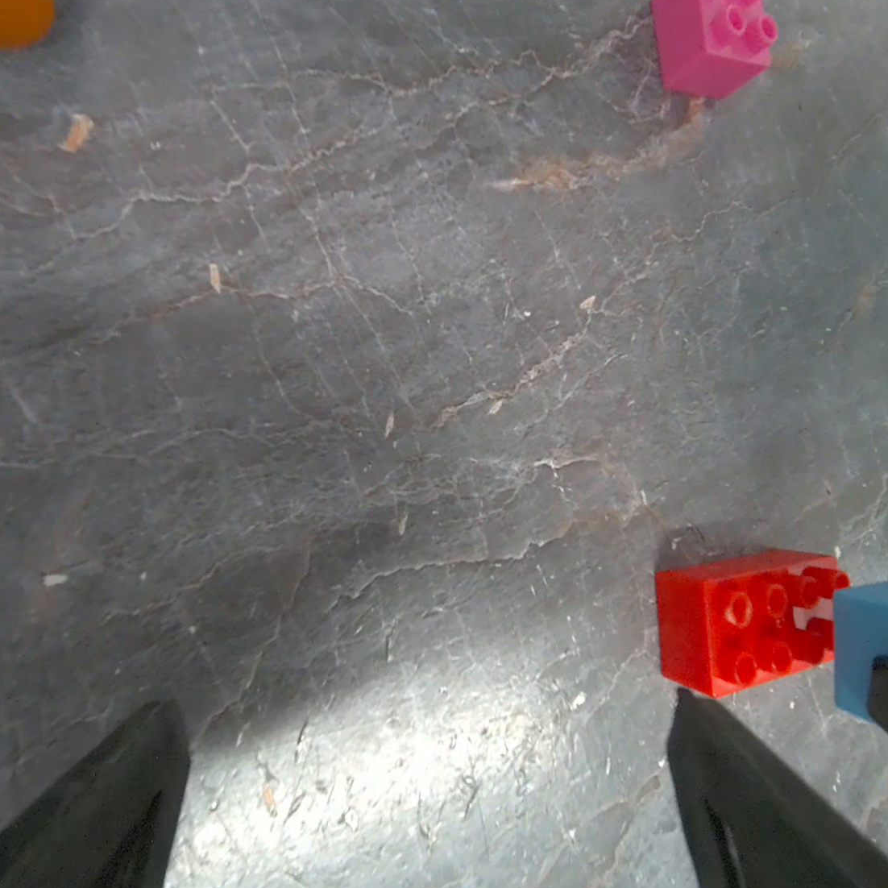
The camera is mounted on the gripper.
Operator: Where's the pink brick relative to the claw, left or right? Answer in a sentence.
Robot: With the gripper as reference, the pink brick sits to the right.
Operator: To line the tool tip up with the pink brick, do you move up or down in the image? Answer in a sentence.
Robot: To line up on the pink brick, the camera view shows the gripper should go up.
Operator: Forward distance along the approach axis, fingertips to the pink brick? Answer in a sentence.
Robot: The along-axis distance from the fingertips to the pink brick works out to 0.151 m.
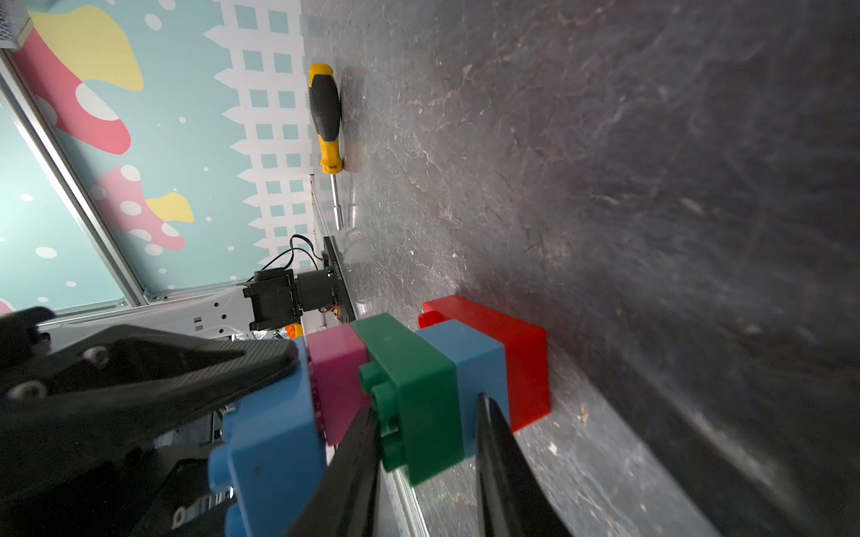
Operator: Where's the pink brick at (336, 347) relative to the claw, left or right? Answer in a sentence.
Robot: With the gripper as reference, the pink brick at (336, 347) sits to the left.
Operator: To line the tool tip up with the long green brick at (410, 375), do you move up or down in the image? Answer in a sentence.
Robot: To line up on the long green brick at (410, 375), the camera view shows the gripper should go up.
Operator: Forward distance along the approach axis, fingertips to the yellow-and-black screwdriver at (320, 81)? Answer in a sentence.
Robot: The along-axis distance from the fingertips to the yellow-and-black screwdriver works out to 0.298 m.
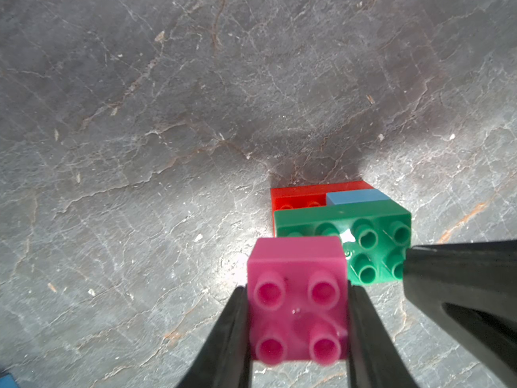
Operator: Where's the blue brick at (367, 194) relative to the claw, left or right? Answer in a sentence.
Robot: With the gripper as reference, the blue brick at (367, 194) sits to the right.
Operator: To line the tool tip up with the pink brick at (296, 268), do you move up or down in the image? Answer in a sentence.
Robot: To line up on the pink brick at (296, 268), the camera view shows the gripper should go up.
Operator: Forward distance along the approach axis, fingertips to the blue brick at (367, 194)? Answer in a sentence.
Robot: The along-axis distance from the fingertips to the blue brick at (367, 194) works out to 0.062 m.
